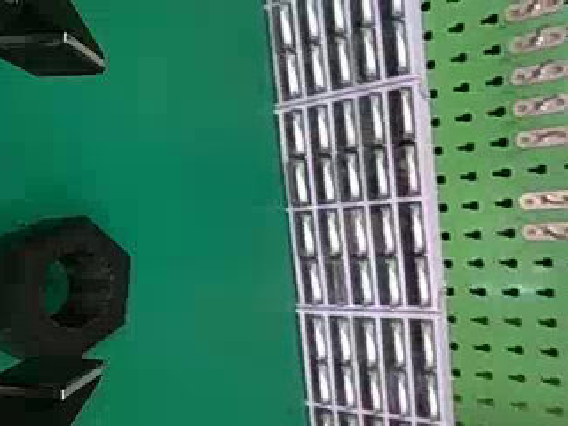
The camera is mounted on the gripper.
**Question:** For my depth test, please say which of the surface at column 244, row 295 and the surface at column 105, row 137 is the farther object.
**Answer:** The surface at column 244, row 295

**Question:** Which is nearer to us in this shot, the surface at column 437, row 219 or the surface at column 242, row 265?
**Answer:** The surface at column 242, row 265

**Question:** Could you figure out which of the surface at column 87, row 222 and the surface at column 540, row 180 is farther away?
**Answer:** The surface at column 540, row 180

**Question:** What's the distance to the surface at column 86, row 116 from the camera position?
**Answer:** Roughly 0.320 metres

